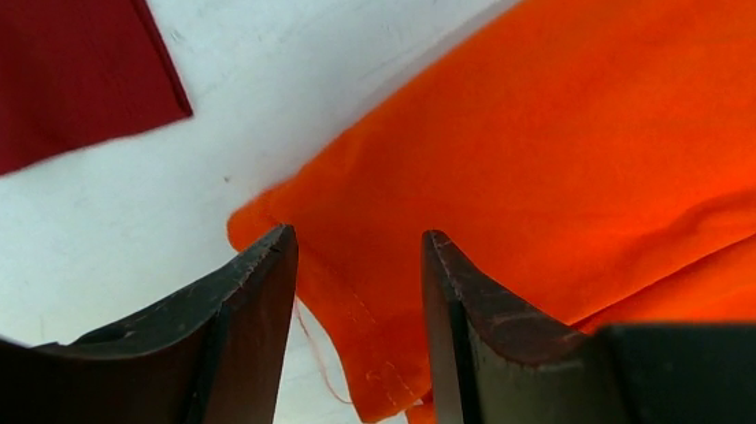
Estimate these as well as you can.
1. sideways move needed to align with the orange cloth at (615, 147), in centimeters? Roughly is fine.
Approximately 8 centimeters right.
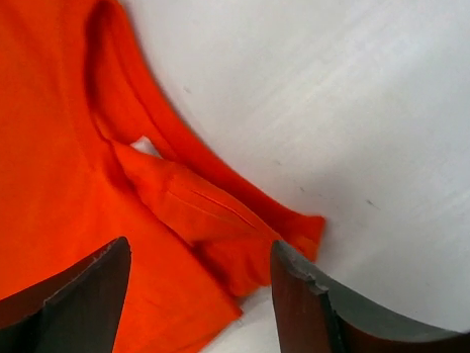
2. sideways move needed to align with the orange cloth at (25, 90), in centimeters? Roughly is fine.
Approximately 12 centimeters left.
